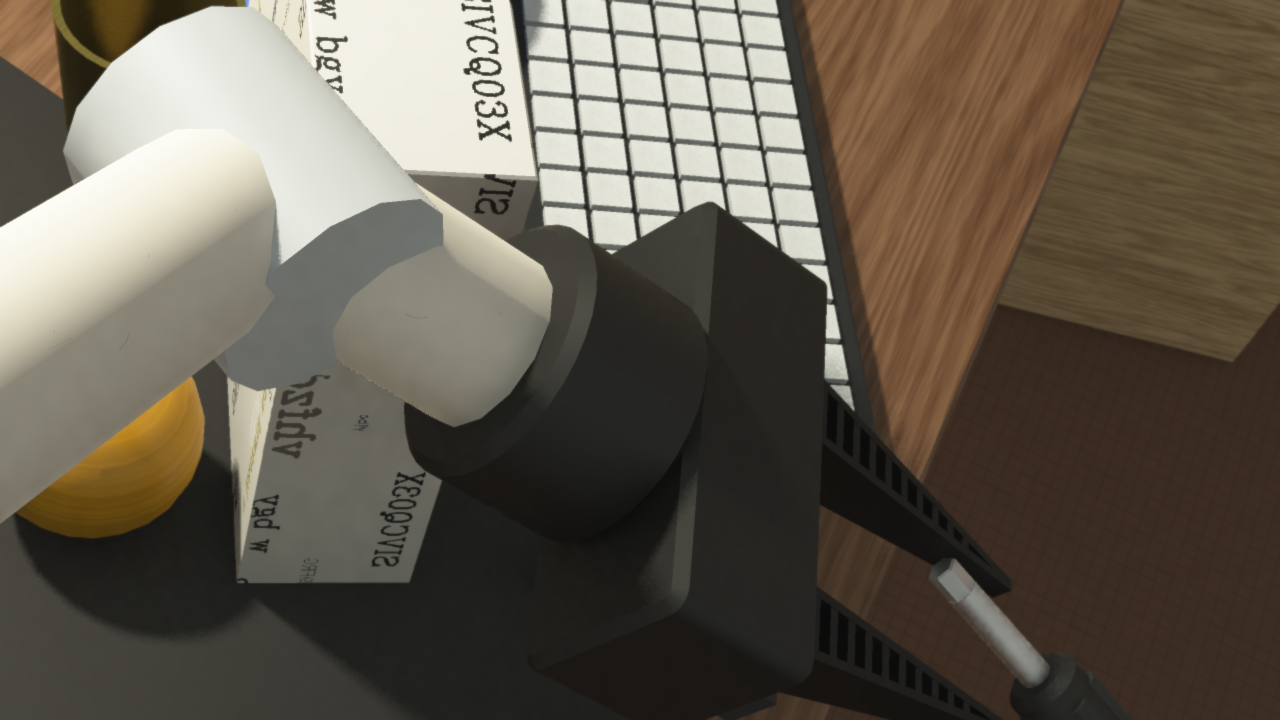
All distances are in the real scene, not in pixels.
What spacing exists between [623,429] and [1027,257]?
1.465 m

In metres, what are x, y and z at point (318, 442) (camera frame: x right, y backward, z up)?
(-0.098, -0.678, -0.025)

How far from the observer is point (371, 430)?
676mm

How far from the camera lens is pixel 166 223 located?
0.433m

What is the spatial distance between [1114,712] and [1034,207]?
334 mm

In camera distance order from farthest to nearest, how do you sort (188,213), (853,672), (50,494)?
(50,494), (853,672), (188,213)

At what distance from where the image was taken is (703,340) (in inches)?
21.23

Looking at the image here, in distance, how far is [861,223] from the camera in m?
0.909

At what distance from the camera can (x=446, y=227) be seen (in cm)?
50.5

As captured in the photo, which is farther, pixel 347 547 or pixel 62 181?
pixel 62 181

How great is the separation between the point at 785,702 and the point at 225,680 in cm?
19.1

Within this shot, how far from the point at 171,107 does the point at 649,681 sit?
0.178 meters

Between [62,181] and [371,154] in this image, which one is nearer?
[371,154]

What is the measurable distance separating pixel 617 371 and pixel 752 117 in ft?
1.329

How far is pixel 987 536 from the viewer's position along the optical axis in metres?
1.837

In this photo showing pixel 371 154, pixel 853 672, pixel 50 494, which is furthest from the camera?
pixel 50 494

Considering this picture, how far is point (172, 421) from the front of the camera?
27.73 inches

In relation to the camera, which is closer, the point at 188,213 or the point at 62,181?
the point at 188,213

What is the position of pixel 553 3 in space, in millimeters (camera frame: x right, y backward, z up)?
(-36, -914, 147)

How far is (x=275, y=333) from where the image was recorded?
479mm

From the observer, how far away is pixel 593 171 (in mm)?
868

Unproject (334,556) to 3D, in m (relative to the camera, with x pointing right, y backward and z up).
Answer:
(-0.101, -0.734, -0.065)

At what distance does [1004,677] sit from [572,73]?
0.988 m
